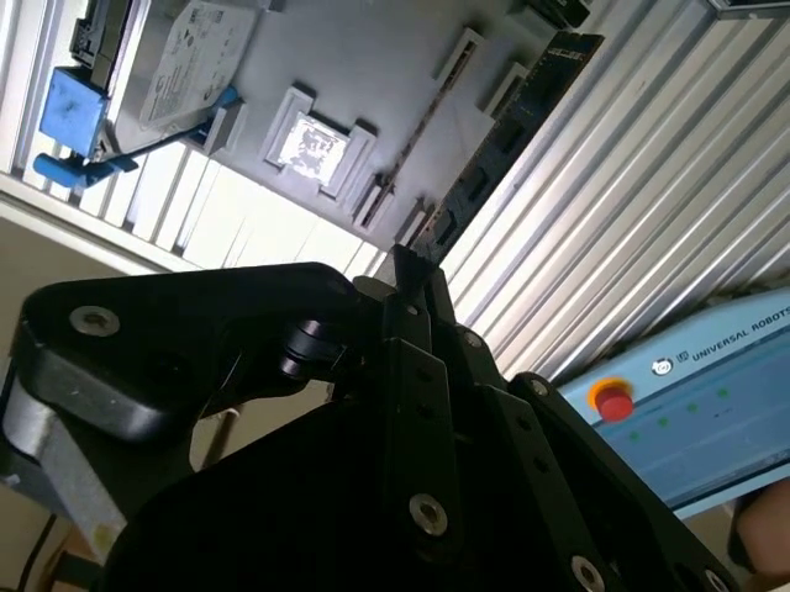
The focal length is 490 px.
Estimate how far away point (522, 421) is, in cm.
9.2
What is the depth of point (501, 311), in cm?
41.2
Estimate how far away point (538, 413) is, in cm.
10.5
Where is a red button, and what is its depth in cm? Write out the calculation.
Position in the image: (612, 401)
Edge pixels: (607, 388), (622, 419)
Apparent size = √((622 - 607)² + (419 - 388)²) = 34 px
Physical size ≈ 2.9 cm
Depth = focal length · physical size / apparent size = 490 · 2.9 / 34 = 41.8 cm
